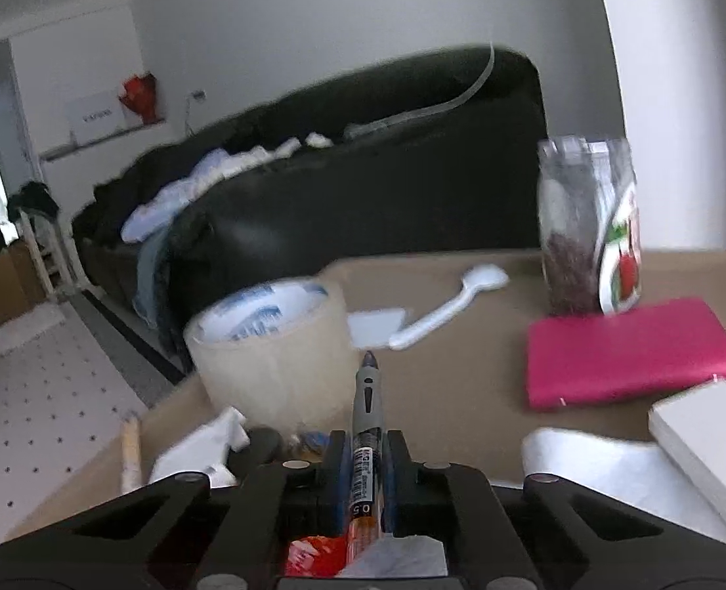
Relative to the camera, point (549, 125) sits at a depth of 135 centimeters.
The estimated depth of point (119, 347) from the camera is 164 centimeters.
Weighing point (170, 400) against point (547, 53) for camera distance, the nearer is point (170, 400).
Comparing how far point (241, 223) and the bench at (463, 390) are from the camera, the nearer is the bench at (463, 390).
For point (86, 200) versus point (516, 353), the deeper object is point (86, 200).
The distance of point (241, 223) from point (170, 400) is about 50 centimeters.
